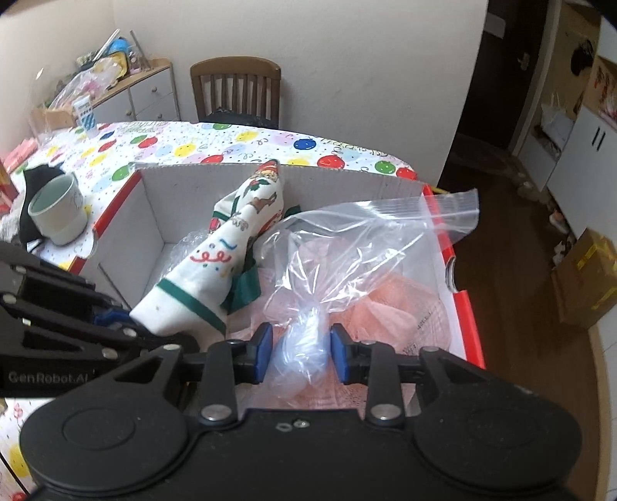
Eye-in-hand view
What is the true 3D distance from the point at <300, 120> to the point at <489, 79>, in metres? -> 2.038m.
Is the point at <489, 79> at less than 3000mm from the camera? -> Yes.
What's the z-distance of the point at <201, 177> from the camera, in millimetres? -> 244mm.
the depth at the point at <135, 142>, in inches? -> 19.1in.
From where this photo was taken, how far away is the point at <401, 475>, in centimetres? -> 3.7cm.
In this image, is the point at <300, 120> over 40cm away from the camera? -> Yes.
